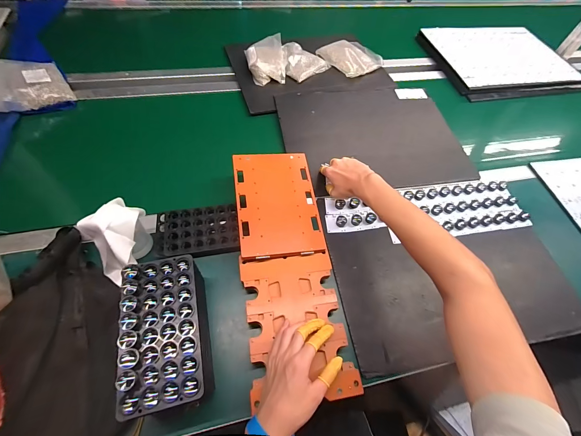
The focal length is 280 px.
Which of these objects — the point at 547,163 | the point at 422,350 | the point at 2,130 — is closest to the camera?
the point at 422,350

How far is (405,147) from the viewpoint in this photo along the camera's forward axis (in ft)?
2.41

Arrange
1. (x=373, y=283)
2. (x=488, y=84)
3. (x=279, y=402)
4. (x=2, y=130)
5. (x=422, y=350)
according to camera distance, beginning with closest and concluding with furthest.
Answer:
1. (x=279, y=402)
2. (x=422, y=350)
3. (x=373, y=283)
4. (x=2, y=130)
5. (x=488, y=84)

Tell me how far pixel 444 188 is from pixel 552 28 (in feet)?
3.67

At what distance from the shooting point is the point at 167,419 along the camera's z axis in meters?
0.41

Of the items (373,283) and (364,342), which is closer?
(364,342)

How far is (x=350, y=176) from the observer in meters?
0.54

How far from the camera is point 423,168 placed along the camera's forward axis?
27.35 inches

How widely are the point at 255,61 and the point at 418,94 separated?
501 mm

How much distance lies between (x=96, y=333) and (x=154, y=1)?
120.1cm

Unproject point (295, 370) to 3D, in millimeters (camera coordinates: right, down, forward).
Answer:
(7, 209, 378)

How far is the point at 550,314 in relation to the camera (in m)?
0.54

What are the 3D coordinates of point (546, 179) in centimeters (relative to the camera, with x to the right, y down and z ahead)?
(66.6, -10.0, 71.9)

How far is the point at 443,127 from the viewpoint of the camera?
2.562ft

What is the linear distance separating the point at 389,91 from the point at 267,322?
76.0 cm

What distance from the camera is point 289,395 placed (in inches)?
14.39

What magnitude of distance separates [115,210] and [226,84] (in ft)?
1.80

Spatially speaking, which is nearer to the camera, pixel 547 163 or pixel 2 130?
pixel 2 130

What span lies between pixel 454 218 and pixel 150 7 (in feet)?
4.23

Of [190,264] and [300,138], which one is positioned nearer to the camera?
[190,264]

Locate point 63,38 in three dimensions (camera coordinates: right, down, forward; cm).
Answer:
(-79.1, -62.6, 96.1)

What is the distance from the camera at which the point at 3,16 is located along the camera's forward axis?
0.89 m

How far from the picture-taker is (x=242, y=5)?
1.11 metres
